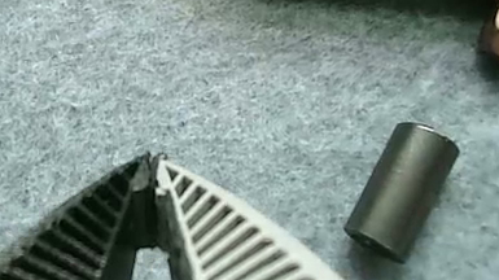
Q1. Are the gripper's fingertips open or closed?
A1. closed

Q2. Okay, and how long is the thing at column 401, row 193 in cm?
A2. around 3.4 centimeters

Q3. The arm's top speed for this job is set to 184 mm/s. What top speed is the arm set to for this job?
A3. 184 mm/s

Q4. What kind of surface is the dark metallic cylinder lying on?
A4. a grey-blue, felt-like fabric

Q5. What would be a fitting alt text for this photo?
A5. A ribbed two-finger gripper with its tips together beside a dark metallic cylinder on grey-blue fabric.

